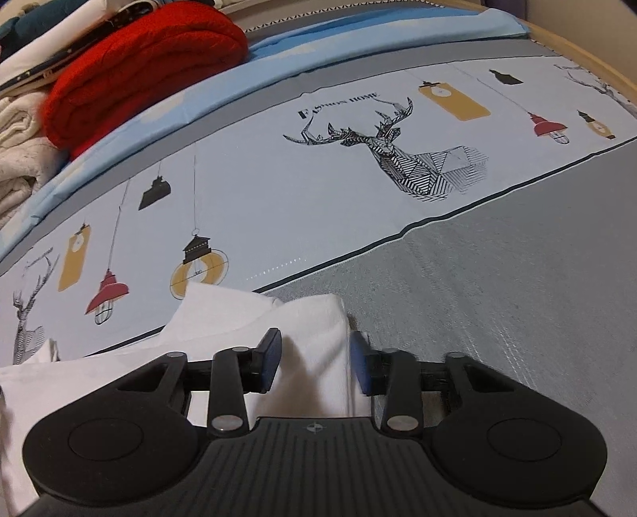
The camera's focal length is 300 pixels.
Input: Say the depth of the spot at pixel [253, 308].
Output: about 0.210 m
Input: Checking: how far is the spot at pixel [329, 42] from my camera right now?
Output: about 0.507 m
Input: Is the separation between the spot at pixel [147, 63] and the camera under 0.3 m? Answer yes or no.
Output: no
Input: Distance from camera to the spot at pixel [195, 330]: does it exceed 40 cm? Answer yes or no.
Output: no
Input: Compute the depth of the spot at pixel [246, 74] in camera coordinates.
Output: about 0.504 m
